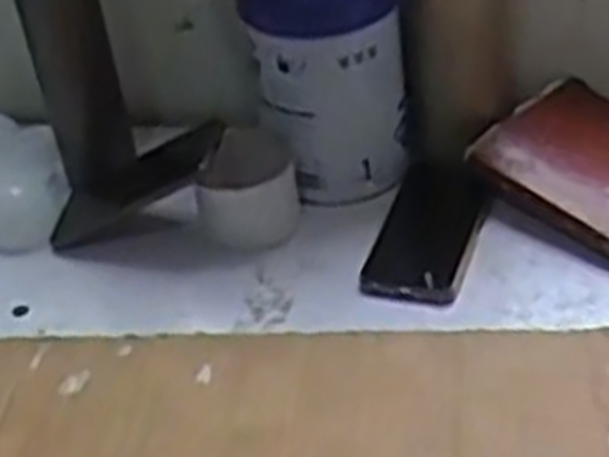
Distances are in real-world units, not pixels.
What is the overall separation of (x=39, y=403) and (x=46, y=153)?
0.285 m

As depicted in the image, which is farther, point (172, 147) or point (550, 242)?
point (172, 147)

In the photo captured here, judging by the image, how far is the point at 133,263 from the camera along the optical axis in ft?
3.298

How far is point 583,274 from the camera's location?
92.2cm

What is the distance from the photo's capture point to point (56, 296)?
0.979m

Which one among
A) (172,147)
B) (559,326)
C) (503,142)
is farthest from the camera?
(172,147)

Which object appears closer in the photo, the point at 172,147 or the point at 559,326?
the point at 559,326

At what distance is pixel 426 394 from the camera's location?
2.719ft

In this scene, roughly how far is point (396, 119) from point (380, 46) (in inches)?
2.81

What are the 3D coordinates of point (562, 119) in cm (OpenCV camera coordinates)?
(21.0, -8.9, 99.6)

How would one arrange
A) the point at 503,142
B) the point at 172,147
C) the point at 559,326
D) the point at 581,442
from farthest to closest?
the point at 172,147 > the point at 503,142 > the point at 559,326 > the point at 581,442

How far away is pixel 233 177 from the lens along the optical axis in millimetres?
964

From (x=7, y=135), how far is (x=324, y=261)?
1.081ft

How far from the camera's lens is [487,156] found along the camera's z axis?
39.07 inches

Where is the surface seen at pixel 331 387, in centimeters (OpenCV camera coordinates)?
(1.8, 10.8, 83.6)

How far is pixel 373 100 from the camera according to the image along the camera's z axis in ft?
3.236

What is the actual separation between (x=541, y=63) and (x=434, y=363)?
341 millimetres

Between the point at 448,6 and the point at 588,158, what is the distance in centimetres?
16.3

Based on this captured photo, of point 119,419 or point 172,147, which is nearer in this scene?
point 119,419

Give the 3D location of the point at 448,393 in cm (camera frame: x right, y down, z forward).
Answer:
(9.8, 11.2, 83.0)

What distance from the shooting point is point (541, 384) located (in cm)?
82.4

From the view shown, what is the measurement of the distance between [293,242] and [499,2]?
0.249 metres

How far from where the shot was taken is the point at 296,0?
0.933 meters
